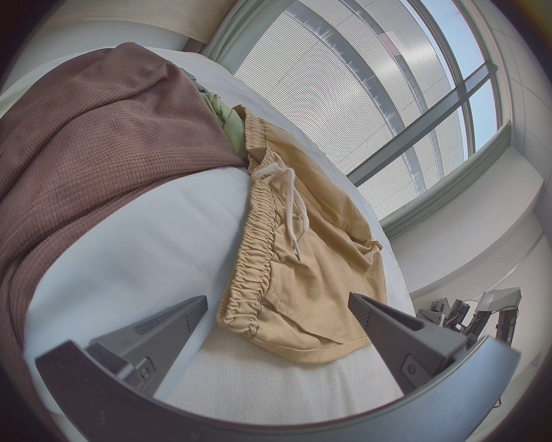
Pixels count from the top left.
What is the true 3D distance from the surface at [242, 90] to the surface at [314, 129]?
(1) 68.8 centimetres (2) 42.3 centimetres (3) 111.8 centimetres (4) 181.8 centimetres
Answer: (1)
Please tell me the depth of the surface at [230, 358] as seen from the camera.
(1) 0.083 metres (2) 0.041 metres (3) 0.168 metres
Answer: (1)
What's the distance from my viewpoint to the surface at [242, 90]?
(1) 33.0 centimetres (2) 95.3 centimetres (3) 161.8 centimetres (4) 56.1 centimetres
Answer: (4)
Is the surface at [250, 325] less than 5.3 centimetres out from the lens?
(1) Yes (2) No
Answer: (2)
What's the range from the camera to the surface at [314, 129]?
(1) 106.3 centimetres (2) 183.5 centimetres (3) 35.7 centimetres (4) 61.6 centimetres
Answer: (1)
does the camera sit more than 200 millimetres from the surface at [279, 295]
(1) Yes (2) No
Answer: (2)
